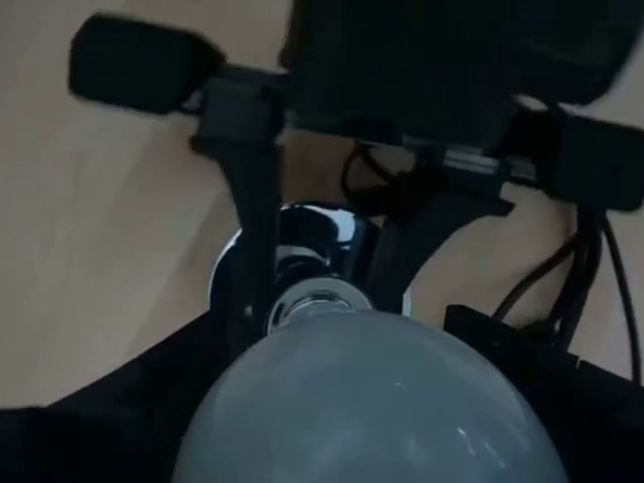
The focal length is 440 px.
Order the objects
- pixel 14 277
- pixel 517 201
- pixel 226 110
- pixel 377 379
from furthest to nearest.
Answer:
1. pixel 517 201
2. pixel 14 277
3. pixel 226 110
4. pixel 377 379

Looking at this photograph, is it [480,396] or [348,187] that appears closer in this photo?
[480,396]

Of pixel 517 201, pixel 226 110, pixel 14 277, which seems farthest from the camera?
pixel 517 201

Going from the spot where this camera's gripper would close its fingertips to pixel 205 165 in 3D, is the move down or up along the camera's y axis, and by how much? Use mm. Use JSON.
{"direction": "up", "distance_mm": 57}

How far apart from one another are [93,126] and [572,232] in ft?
0.848

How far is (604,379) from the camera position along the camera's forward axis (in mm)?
69

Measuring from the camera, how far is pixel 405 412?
0.061 m

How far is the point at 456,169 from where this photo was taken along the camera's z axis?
14.0 cm

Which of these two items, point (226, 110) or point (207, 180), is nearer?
point (226, 110)

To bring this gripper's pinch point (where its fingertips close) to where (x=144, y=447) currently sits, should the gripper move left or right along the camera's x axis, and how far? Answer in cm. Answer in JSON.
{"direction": "left", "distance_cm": 2.8}

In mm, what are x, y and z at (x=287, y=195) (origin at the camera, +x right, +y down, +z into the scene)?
(-18, -24, 222)

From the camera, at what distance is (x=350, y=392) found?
6.2 cm

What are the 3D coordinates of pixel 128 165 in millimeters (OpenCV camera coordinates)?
(-97, -38, 211)

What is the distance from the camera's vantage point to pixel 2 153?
0.202m

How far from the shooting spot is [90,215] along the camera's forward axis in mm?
209

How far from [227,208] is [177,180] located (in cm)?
2.8

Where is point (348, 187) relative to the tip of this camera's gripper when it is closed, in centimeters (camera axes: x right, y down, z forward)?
(0.9, -4.7, 11.7)

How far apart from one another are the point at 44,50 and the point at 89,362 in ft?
0.513

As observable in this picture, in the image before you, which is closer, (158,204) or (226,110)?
(226,110)

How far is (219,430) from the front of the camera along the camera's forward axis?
0.203 ft

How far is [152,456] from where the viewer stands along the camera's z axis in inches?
2.34

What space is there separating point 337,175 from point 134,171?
0.335 ft

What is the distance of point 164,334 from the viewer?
0.217 meters

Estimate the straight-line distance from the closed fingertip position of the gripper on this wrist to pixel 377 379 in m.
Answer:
0.046

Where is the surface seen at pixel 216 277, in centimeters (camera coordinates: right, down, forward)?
(-5.0, 1.7, 20.3)

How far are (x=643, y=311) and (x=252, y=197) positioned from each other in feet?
0.791

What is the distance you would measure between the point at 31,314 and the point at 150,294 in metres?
0.059
